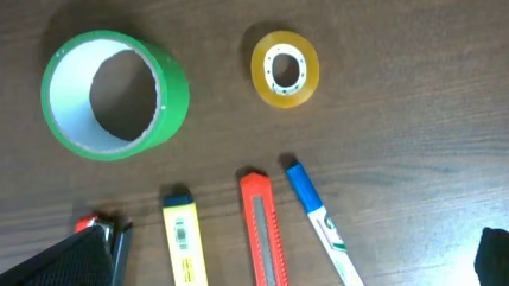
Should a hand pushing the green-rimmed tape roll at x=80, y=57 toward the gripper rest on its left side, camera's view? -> yes
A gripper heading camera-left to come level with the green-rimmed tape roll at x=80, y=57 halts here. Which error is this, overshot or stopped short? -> stopped short
